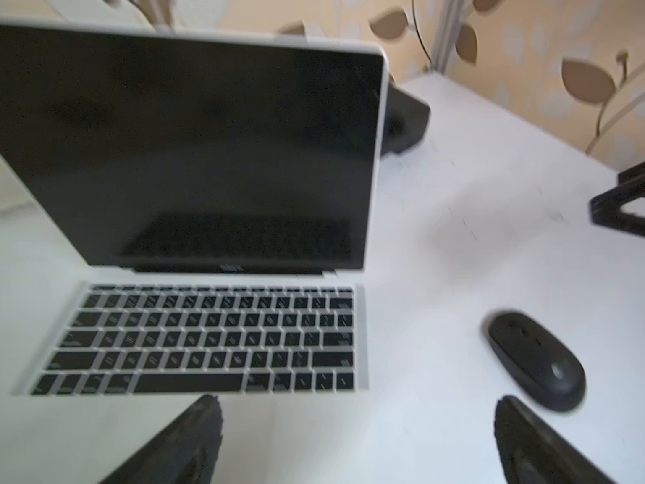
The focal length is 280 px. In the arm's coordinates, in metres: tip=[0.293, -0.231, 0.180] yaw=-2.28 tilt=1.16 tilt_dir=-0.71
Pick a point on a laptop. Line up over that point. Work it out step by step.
Laptop: at (194, 151)
Spot straight below the gripper: (358, 462)
Gap right in the image ≈ -0.131 m
Gap up in the image ≈ 0.176 m
Image right, in the arm's axes = (cos(yaw), sin(yaw)) = (cos(-2.28), sin(-2.28)) = (-0.651, -0.759)
Image up, in the arm's axes = (-sin(yaw), cos(yaw)) = (0.759, -0.651)
Move = gap right × image right + gap up × image up = -0.131 × (-0.651, -0.759) + 0.176 × (0.759, -0.651) = (0.219, -0.015) m
New position = tip + move = (0.293, -0.231) + (0.219, -0.015) = (0.512, -0.246) m
Length of the move = √(0.219² + (-0.015)²) = 0.220 m
Lined up before the move (within 0.02 m)? 0.220 ≥ 0.02, so no
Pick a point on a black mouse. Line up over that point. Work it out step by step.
Black mouse: at (541, 363)
Spot straight below the gripper: (358, 462)
Gap right in the image ≈ 0.168 m
Gap up in the image ≈ 0.069 m
Image right, in the arm's axes = (cos(yaw), sin(yaw)) = (cos(-2.28), sin(-2.28)) = (-0.651, -0.759)
Image up, in the arm's axes = (-sin(yaw), cos(yaw)) = (0.759, -0.651)
Move = gap right × image right + gap up × image up = 0.168 × (-0.651, -0.759) + 0.069 × (0.759, -0.651) = (-0.057, -0.172) m
New position = tip + move = (0.293, -0.231) + (-0.057, -0.172) = (0.236, -0.403) m
Length of the move = √((-0.057)² + (-0.172)²) = 0.181 m
Lined up before the move (within 0.02 m)? 0.181 ≥ 0.02, so no
